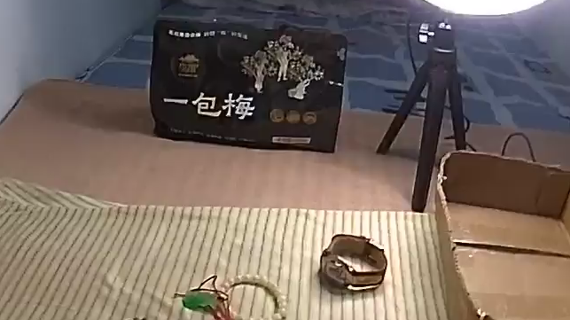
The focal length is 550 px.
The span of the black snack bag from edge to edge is 144 mm.
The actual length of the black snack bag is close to 229 mm.
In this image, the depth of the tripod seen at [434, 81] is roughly 554 mm.
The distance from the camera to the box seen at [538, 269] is 473 mm.
